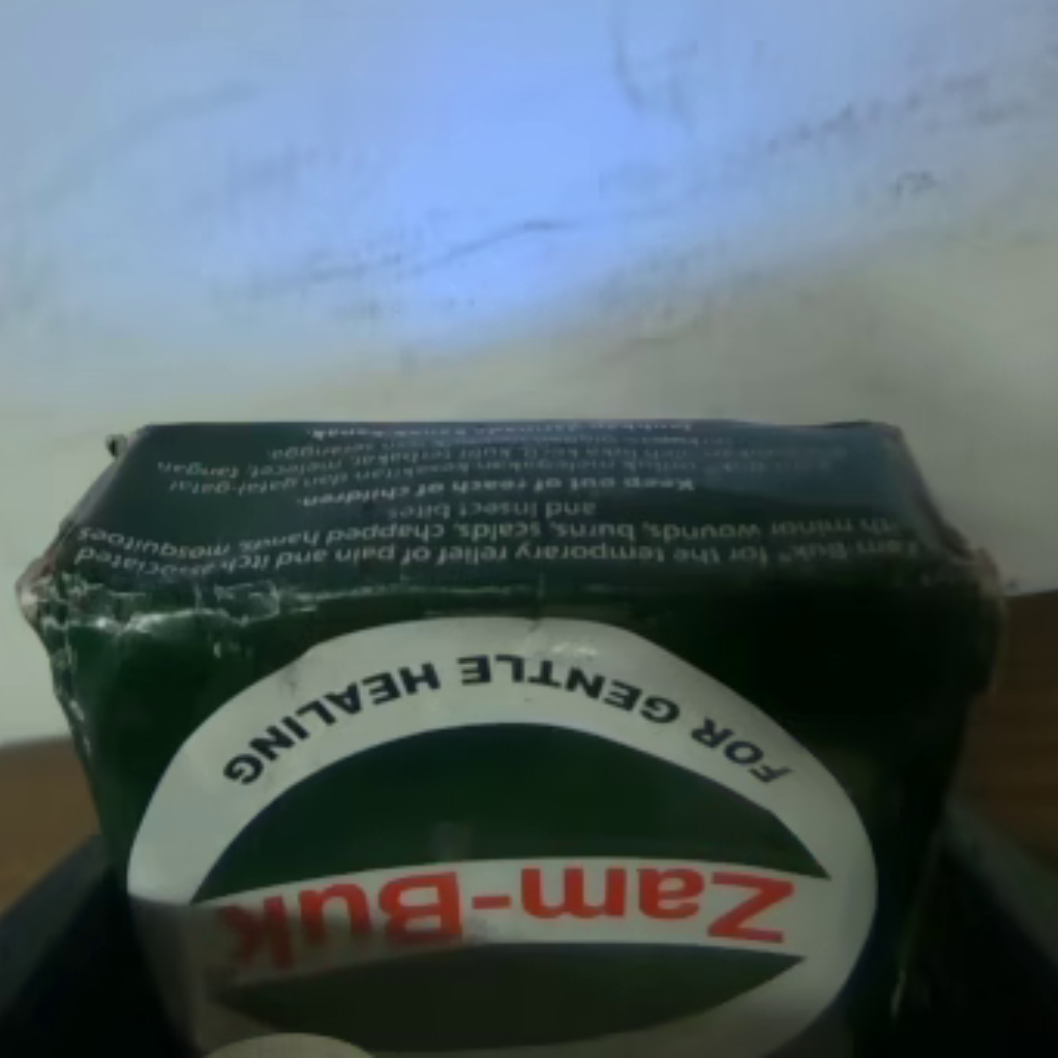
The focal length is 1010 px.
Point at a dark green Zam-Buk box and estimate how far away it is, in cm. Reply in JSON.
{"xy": [522, 681], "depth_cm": 6.4}
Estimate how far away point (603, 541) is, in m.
0.066
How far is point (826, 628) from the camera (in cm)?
6.2
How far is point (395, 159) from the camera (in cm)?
18.7
